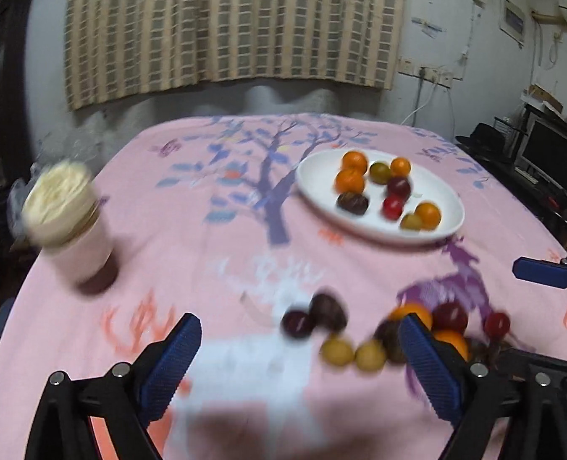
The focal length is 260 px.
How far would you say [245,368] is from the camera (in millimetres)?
175

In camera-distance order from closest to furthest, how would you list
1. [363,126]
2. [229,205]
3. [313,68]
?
[229,205] < [363,126] < [313,68]

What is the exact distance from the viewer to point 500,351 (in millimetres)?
151

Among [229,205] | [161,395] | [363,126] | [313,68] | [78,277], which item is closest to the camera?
[161,395]

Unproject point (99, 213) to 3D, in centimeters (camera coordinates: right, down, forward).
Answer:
(-17.7, -1.9, 20.2)

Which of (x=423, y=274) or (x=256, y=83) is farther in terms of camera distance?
(x=256, y=83)

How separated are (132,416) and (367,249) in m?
0.275

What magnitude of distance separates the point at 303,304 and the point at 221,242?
116 mm

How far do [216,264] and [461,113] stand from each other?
1.503m

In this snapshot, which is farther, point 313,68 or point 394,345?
point 313,68

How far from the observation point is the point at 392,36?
2.484 ft

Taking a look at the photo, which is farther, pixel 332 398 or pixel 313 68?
pixel 313 68

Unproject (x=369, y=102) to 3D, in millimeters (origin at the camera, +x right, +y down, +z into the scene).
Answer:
(391, -604, 1056)

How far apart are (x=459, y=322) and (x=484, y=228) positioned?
0.814ft

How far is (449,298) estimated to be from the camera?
0.739 ft

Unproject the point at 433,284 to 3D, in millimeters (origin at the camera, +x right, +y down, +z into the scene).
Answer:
(162, 57, 241)

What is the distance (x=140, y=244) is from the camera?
27.2 cm

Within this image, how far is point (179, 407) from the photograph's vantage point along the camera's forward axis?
0.472ft

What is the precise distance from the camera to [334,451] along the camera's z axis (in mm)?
124

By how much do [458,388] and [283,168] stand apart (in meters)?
0.406

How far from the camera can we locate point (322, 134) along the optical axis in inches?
21.89

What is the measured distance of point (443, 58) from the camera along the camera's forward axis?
2.963 ft

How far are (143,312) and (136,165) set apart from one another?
0.331 m
